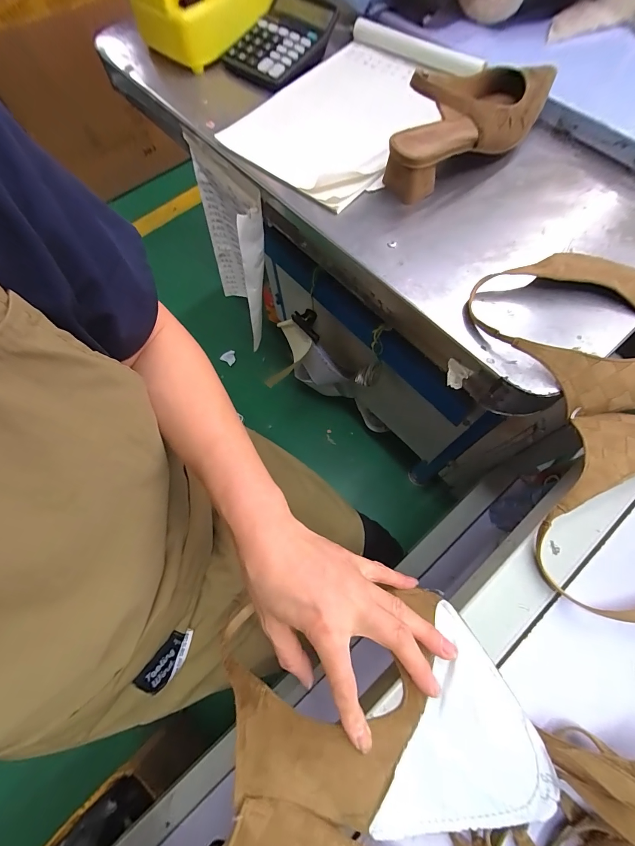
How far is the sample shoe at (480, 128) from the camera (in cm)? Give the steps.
Edge pixels: (386, 188), (554, 68)
Physical span across the view ≈ 22.4 cm
Span in pixels = √((554 - 386)² + (188 - 68)²) = 206 px
Focal length ≈ 340 px
Depth = focal length · physical span / span in pixels = 340 · 22.4 / 206 = 37.0 cm
